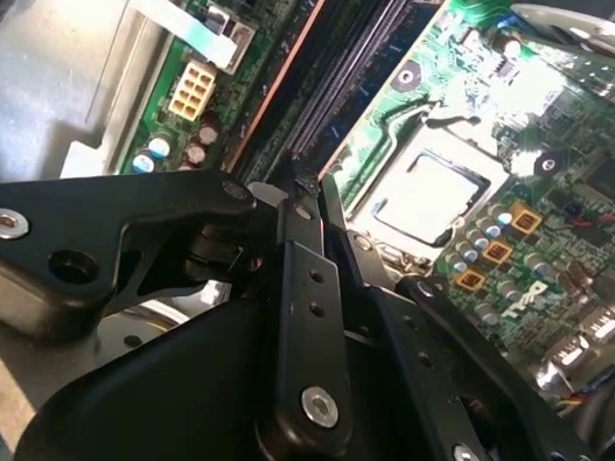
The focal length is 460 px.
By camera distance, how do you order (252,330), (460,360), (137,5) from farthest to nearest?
(137,5)
(460,360)
(252,330)

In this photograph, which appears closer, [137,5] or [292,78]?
[137,5]

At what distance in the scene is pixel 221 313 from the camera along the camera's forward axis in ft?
0.271

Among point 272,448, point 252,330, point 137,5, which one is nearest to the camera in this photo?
point 272,448

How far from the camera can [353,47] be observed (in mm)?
158

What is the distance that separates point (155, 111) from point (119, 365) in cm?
12.9

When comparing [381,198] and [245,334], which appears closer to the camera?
[245,334]

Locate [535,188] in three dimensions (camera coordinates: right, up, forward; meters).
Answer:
(0.098, 0.018, 0.202)

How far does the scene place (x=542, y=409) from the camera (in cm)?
9.1

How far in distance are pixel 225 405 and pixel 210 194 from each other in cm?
5.3

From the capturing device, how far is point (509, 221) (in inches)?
8.10

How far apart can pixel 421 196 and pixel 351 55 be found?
6.8cm

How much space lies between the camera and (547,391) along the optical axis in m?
0.250

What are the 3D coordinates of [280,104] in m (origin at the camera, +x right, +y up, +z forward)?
(-0.010, 0.046, 0.167)

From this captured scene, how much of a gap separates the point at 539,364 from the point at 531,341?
0.017 meters

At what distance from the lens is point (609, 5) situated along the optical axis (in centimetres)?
10.4

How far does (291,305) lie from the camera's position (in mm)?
82

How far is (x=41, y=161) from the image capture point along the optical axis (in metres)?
0.195

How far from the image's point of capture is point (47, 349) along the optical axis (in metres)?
0.066

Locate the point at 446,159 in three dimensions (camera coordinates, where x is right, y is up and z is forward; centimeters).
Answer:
(5.6, 2.9, 18.8)

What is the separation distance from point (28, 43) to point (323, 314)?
0.542ft

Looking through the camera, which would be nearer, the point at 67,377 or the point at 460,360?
the point at 67,377

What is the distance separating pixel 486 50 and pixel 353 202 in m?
0.076
